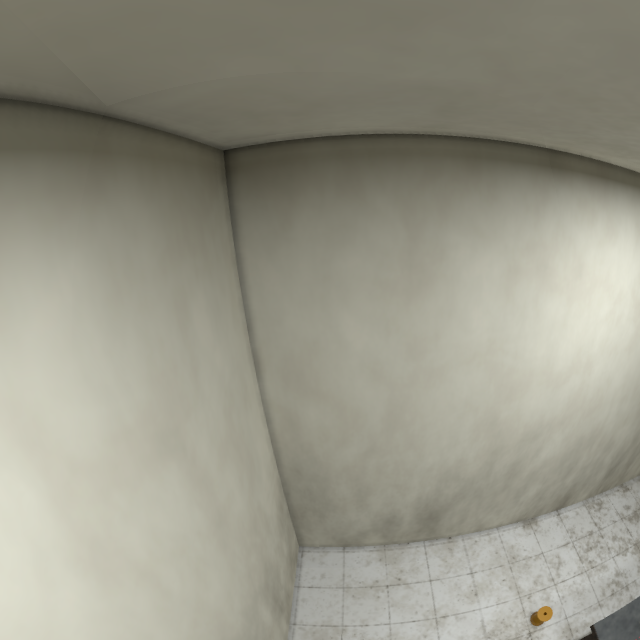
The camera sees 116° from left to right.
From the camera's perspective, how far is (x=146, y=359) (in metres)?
0.57

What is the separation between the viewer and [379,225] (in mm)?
1089

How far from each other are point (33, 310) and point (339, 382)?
1.18 metres

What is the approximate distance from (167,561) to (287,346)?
92.4 centimetres

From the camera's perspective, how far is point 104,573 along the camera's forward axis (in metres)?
0.32

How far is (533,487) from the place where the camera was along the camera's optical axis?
162.2cm

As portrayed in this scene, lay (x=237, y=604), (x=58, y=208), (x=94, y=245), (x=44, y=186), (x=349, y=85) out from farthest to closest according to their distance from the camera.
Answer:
1. (x=237, y=604)
2. (x=349, y=85)
3. (x=94, y=245)
4. (x=58, y=208)
5. (x=44, y=186)

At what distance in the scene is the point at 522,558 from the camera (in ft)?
4.90

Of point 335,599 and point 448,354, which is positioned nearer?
point 448,354

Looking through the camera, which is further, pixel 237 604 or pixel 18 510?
pixel 237 604

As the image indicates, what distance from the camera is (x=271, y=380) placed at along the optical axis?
4.468 feet

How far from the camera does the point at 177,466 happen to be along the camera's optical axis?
2.089 feet

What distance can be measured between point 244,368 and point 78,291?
2.793 ft

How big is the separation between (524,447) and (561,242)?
1164 mm

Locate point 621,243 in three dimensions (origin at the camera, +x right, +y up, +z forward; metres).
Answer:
(1.455, 0.369, 1.000)

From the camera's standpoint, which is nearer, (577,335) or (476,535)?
(577,335)

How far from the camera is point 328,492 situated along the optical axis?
1.65 metres

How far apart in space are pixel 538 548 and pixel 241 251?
109.37 inches

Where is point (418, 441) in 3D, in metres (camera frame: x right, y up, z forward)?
(0.495, -0.611, 1.459)

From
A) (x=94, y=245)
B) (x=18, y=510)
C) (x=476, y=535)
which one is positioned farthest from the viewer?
(x=476, y=535)

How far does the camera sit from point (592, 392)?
1.31m

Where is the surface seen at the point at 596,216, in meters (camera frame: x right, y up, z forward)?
(1.234, 0.462, 0.976)

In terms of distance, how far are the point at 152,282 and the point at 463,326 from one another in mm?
1132
